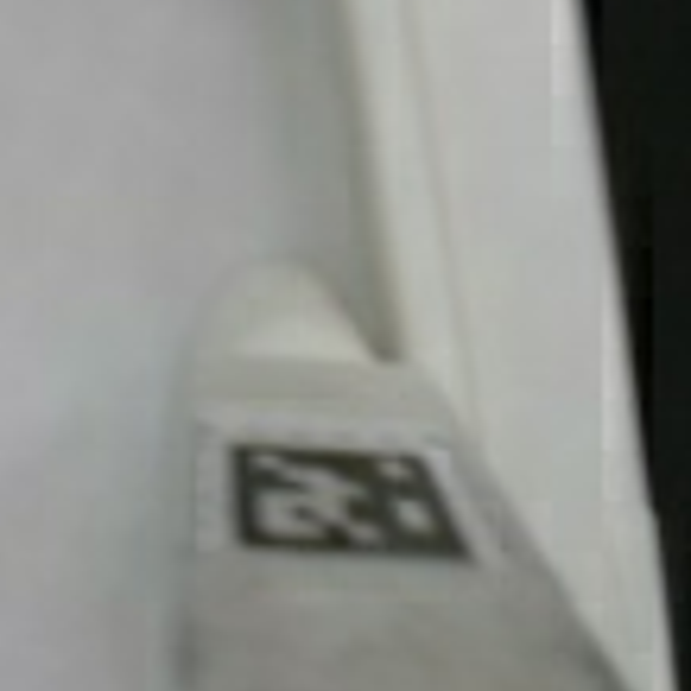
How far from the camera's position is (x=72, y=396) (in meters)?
0.153

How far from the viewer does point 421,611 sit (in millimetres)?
71

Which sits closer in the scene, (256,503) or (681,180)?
(256,503)

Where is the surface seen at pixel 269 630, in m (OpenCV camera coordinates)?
(-0.005, 0.011, 0.066)

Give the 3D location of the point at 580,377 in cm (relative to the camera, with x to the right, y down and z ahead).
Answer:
(3.1, 0.2, 13.6)

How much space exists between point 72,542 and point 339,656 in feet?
0.331

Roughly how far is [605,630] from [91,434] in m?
0.078

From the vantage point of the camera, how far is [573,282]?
13.4 centimetres

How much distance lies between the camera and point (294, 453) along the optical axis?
92 mm

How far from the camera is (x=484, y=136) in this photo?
0.130 meters

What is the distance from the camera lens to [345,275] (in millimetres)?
156

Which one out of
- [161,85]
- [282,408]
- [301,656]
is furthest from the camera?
[161,85]

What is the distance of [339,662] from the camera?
0.064m

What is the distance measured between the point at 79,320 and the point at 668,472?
0.097 metres

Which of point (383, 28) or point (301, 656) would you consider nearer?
point (301, 656)

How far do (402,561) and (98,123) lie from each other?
0.284 feet

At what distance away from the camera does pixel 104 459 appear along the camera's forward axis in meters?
0.155

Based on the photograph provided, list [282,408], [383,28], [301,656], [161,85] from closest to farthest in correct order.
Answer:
[301,656], [282,408], [383,28], [161,85]

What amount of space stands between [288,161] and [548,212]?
0.041 meters

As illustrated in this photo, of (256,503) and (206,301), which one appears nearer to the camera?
(256,503)

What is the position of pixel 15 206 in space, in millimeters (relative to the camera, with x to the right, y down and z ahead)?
(-50, -12, 148)

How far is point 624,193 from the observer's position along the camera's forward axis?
164 mm

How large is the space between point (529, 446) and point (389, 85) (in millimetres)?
33
